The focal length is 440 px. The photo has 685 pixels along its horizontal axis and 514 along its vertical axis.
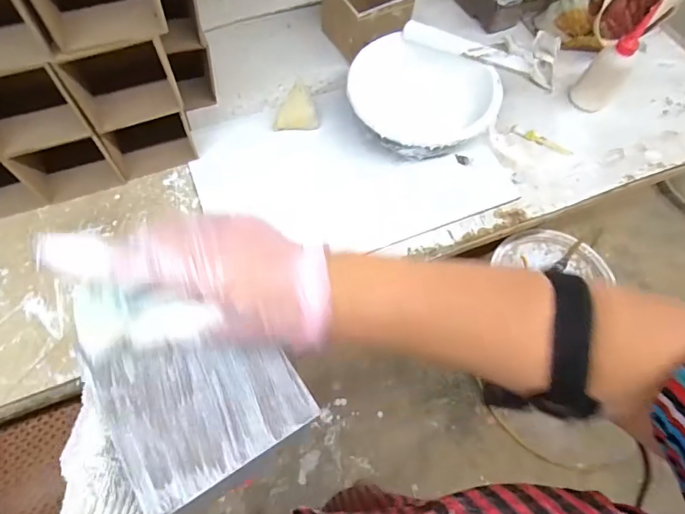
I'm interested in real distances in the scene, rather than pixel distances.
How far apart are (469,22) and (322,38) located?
0.282m

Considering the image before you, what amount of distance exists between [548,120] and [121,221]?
69.9 cm

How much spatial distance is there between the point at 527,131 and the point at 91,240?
2.314ft

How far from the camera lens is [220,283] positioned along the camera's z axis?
223 millimetres

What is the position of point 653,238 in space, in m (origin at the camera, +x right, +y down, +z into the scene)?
(1.030, -0.061, 1.524)

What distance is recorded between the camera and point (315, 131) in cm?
71.0

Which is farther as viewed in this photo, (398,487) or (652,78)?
(398,487)

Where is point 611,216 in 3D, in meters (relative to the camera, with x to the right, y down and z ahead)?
(0.859, -0.129, 1.461)

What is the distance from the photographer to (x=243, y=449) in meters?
0.250

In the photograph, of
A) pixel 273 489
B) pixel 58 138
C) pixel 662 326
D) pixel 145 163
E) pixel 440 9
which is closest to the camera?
pixel 662 326

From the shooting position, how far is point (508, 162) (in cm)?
71.0

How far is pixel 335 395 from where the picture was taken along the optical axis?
1225 millimetres

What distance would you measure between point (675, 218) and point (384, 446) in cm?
123.5

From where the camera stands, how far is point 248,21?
2.688 ft

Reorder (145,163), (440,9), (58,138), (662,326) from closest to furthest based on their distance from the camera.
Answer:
(662,326) → (58,138) → (145,163) → (440,9)

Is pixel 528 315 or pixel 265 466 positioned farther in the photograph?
pixel 265 466

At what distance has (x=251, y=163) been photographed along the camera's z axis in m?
0.687

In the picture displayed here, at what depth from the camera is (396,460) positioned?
1.175 metres

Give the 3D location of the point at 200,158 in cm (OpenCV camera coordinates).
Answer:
(-22.0, -15.1, 67.6)

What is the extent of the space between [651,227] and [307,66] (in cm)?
132.5

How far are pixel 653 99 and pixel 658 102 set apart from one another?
10mm

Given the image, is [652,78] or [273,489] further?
[273,489]

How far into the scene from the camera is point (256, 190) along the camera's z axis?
2.233ft
